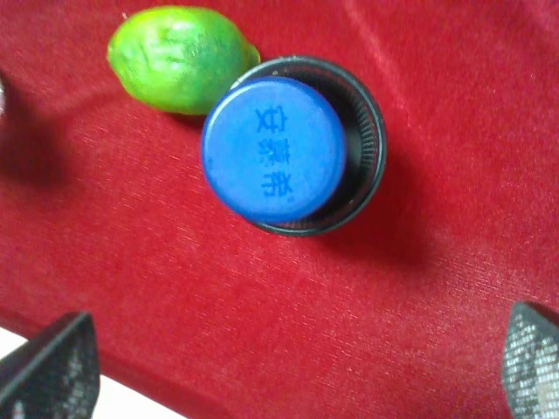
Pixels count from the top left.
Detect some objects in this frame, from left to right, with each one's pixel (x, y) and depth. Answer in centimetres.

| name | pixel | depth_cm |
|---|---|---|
| green lime | [168, 58] | 29.7 |
| blue bottle cap | [274, 151] | 17.7 |
| black plastic cup | [362, 122] | 27.6 |

